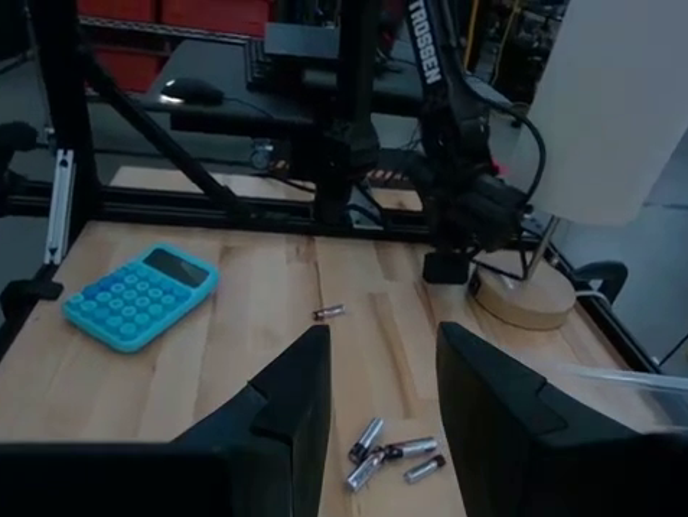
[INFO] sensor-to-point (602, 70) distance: 18 inches.
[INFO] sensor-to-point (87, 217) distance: 26 inches.
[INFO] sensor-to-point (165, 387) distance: 18 inches.
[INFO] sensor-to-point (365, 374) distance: 20 inches.
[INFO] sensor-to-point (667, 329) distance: 85 inches.
